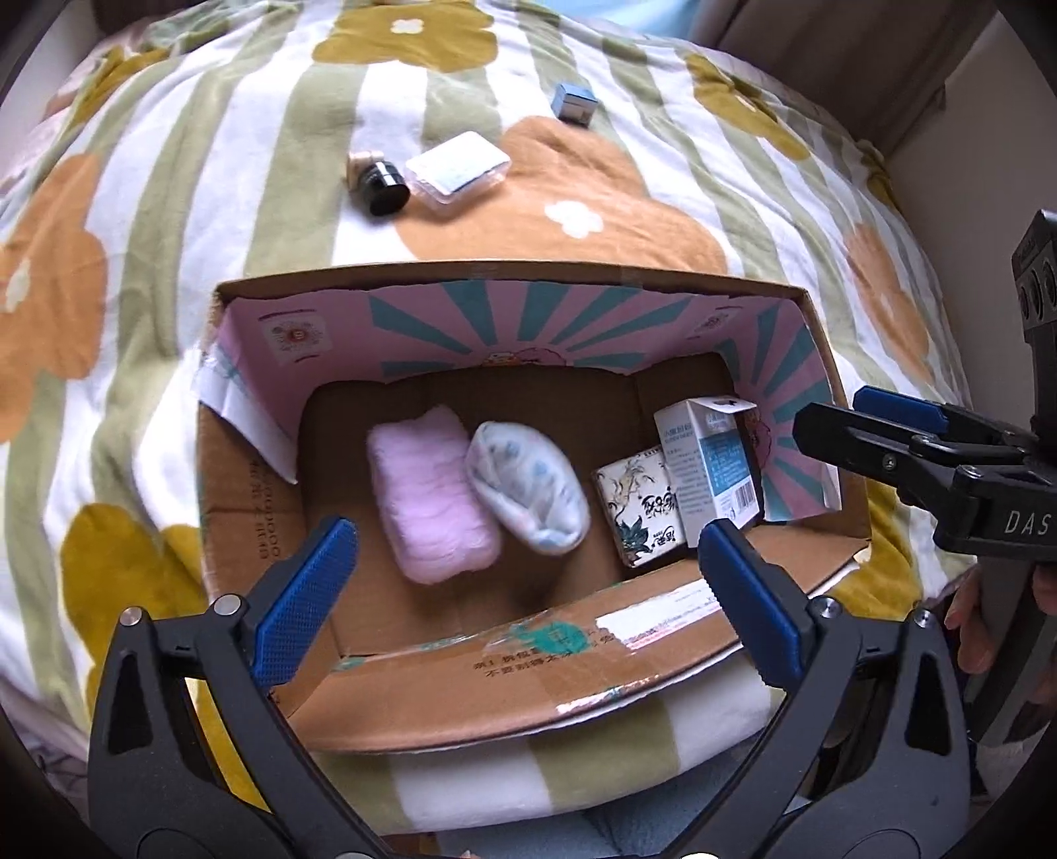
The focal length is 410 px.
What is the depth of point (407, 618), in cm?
19.3
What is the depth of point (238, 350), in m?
0.135
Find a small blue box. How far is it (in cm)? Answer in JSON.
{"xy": [574, 102], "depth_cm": 33.4}
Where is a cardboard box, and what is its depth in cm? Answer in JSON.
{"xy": [570, 353], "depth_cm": 23.3}
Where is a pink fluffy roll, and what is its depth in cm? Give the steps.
Location: (438, 529)
Endpoints: (406, 420), (455, 573)
Span in the image = sqrt((455 - 406)^2 + (573 - 420)^2) = 161 px
True span ≈ 7.7 cm
Depth = focal length * true span / span in the image = 410 * 7.7 / 161 = 19.6 cm
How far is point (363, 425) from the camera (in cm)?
21.3
